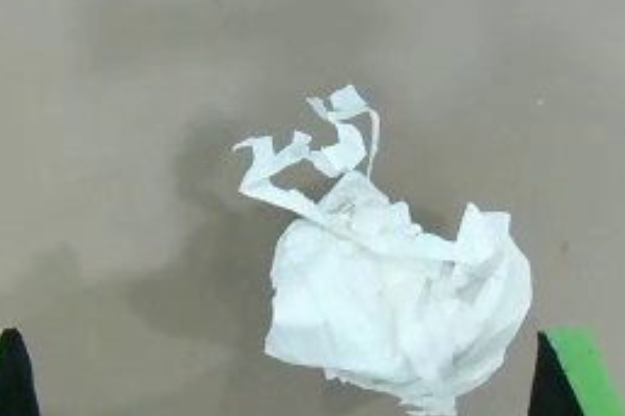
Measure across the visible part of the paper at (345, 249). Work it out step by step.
Actual size ≈ 5.8 cm
Opposite edges: (249, 170), (493, 371)
Apparent size = √((493 - 249)² + (371 - 170)²) = 316 px
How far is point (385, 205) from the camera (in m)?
0.156
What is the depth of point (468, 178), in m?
0.169
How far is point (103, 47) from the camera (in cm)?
16.4
